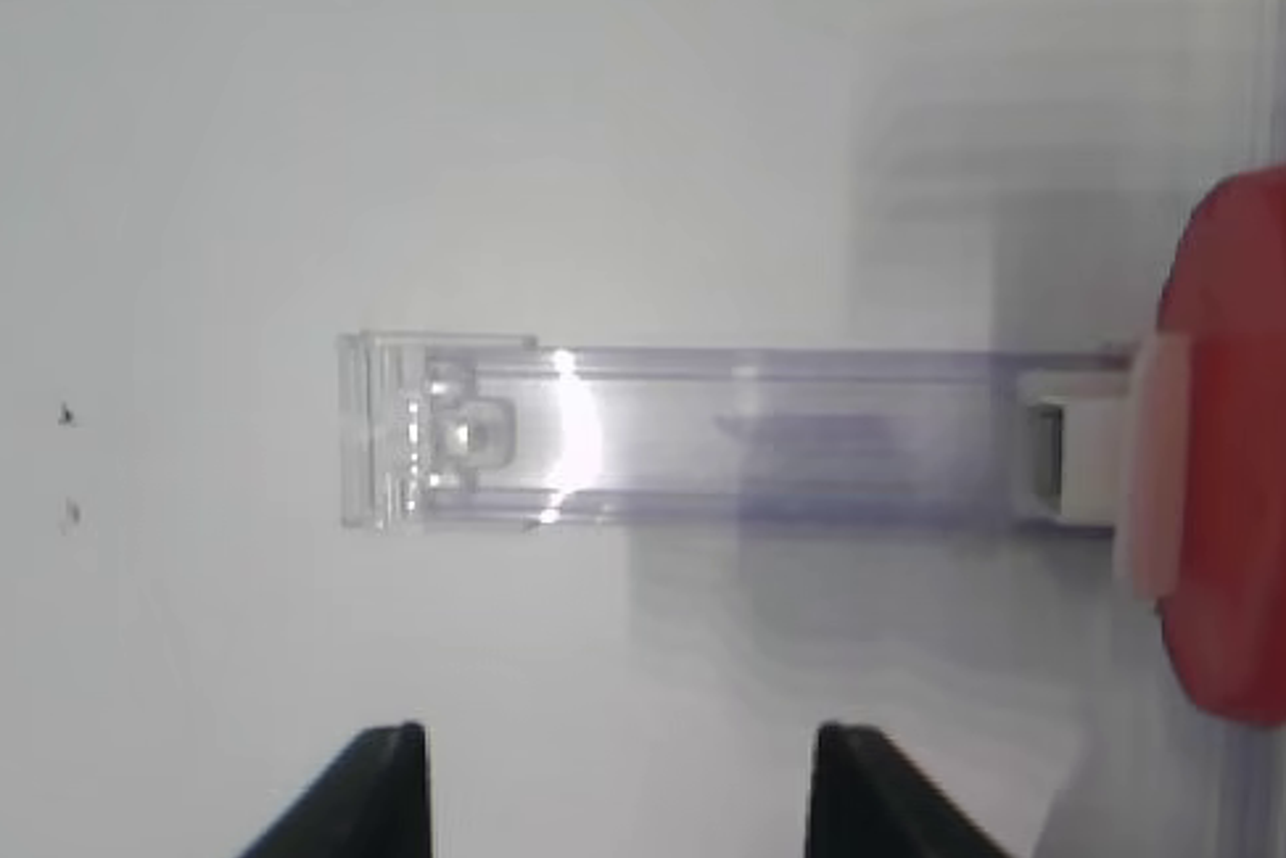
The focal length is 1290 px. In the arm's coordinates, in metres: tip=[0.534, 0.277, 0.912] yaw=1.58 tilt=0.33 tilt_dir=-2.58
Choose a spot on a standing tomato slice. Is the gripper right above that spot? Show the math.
Standing tomato slice: at (1266, 444)
Where the gripper would land: (727, 556)
Offset right in the image ≈ 0.072 m
Offset up in the image ≈ 0.027 m
Image right, in the arm's axes = (cos(yaw), sin(yaw)) = (cos(1.58), sin(1.58)) = (-0.009, 1.000)
Image up, in the arm's axes = (-sin(yaw), cos(yaw)) = (-1.000, -0.009)
Move = offset right * image right + offset up * image up = 0.072 * (-0.009, 1.000) + 0.027 * (-1.000, -0.009) = (-0.028, 0.072) m
Goal = tip + move = (0.534, 0.277) + (-0.028, 0.072) = (0.506, 0.349) m
Distance to move = sqrt((-0.028)^2 + 0.072^2) = 0.077 m
Lined up (within 0.02 m)? 0.077 >= 0.02, so no
